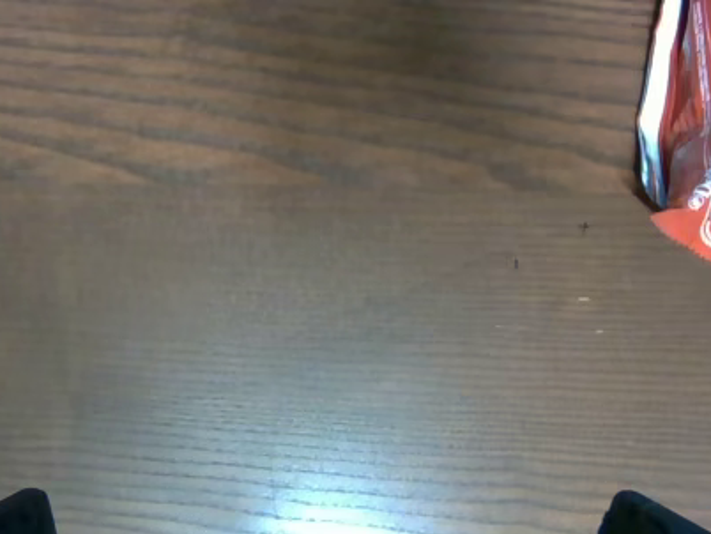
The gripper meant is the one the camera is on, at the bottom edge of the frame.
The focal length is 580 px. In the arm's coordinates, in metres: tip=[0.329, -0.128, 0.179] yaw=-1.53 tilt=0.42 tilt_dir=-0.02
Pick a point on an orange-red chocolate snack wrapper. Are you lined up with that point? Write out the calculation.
Orange-red chocolate snack wrapper: pixel (699, 112)
Going straight down, the gripper lands at: (310, 375)
Offset right in the image ~ 0.183 m
Offset up in the image ~ 0.130 m
Image right, in the arm's axes = (cos(yaw), sin(yaw)) = (cos(-1.53), sin(-1.53)) = (0.041, -0.999)
Image up, in the arm's axes = (-sin(yaw), cos(yaw)) = (0.999, 0.041)
Move = offset right * image right + offset up * image up = 0.183 * (0.041, -0.999) + 0.130 * (0.999, 0.041) = (0.137, -0.177) m
New position = tip + move = (0.329, -0.128) + (0.137, -0.177) = (0.466, -0.305) m
Distance to move = sqrt(0.137**2 + (-0.177)**2) = 0.224 m
Lined up (within 0.02 m)? 0.224 >= 0.02, so no
